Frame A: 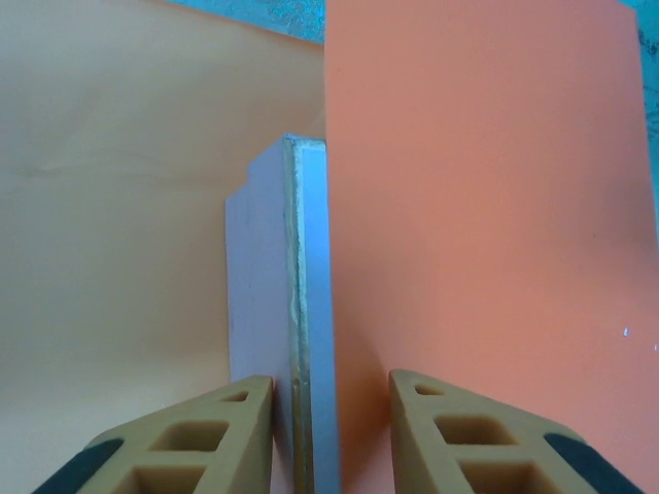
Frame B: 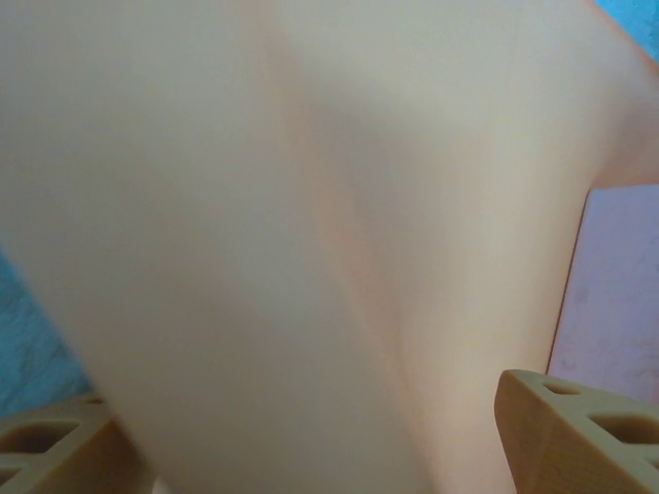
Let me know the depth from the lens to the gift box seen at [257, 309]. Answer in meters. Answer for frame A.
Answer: 0.103
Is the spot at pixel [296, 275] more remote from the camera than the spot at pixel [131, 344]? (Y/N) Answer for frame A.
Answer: N.
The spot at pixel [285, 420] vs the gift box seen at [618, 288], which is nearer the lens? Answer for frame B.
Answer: spot at pixel [285, 420]
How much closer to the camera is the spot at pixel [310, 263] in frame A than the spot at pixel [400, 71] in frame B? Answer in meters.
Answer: 0.038
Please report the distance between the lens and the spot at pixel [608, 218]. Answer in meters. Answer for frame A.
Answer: 0.132
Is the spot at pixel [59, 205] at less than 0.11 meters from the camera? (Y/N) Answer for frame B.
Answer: Y.
